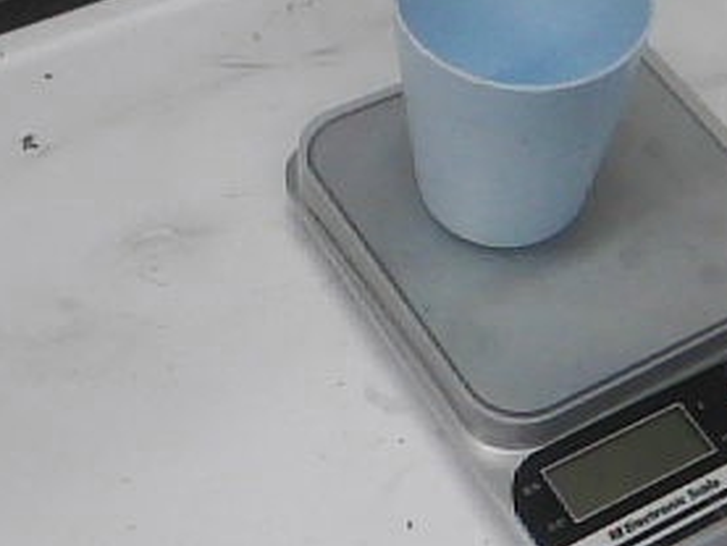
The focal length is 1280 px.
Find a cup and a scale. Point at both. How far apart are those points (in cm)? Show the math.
Cup: pixel (520, 6), depth ≈ 40.7 cm
Scale: pixel (657, 376), depth ≈ 41.5 cm
Offset in the image plane ≈ 12.4 cm
Depth offset = 41.5 - 40.7 = 0.8 cm
Distance = √(offset in the image plane² + depth offset²) = √(12.4² + 0.8²) = 12.4 cm
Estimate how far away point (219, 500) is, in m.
0.413
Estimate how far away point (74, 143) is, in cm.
49.0
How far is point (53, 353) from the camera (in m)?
0.439
